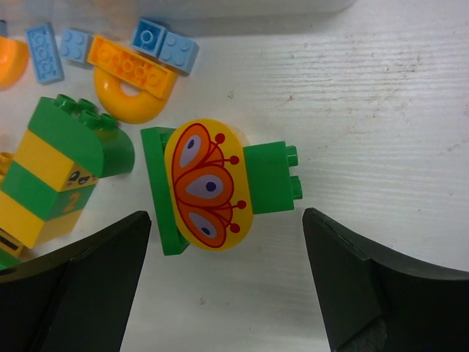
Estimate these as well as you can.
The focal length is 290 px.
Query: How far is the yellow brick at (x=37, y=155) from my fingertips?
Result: roughly 10.2 cm
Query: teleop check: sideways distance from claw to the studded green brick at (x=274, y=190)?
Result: 2.3 cm right
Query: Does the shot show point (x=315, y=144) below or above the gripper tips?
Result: above
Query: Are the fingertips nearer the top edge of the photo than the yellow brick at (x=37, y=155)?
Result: no
